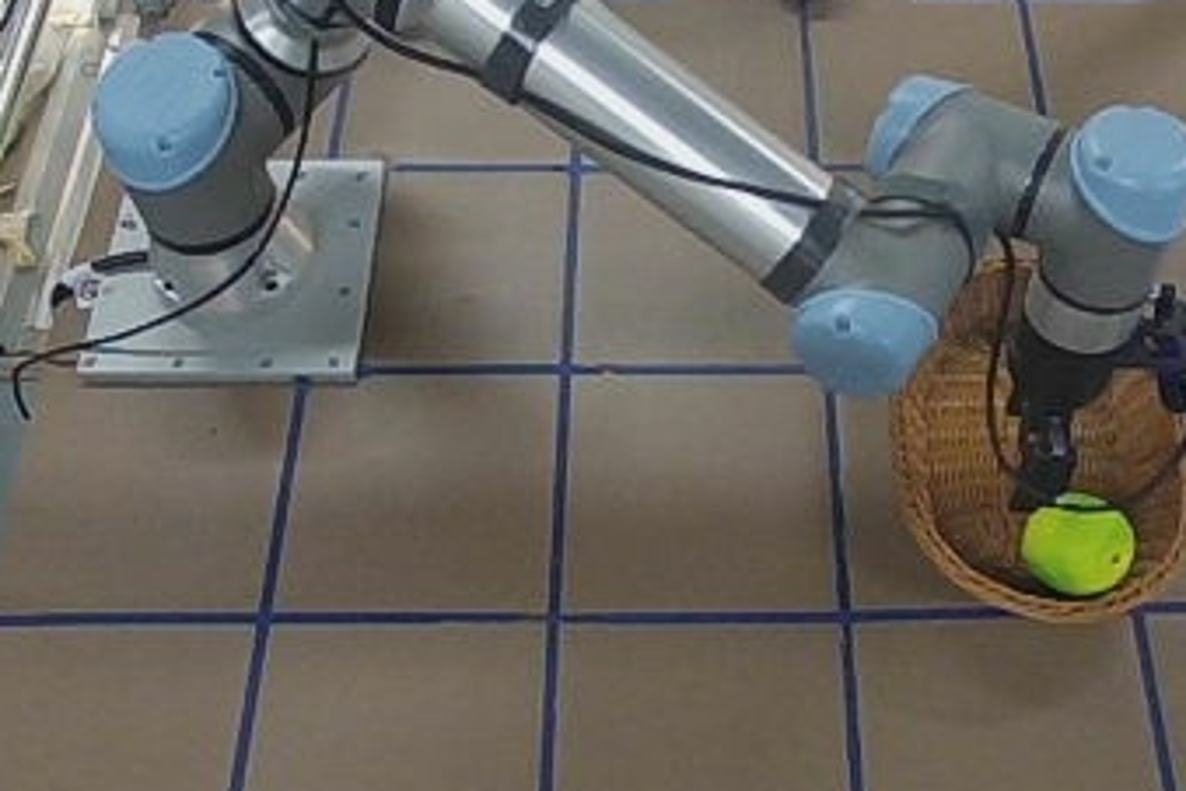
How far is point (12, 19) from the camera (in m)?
2.32
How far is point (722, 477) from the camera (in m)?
1.13
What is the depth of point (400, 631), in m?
1.06
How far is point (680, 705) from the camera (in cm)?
103.0
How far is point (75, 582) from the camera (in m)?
1.08
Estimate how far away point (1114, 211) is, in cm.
75.1
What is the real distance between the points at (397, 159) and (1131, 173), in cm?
80.1
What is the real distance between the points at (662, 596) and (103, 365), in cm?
55.9
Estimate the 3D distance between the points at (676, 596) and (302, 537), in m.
0.32
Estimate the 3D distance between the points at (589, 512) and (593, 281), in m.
0.24
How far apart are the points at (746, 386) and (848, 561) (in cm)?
19.2
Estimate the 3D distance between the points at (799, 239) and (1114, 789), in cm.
53.6
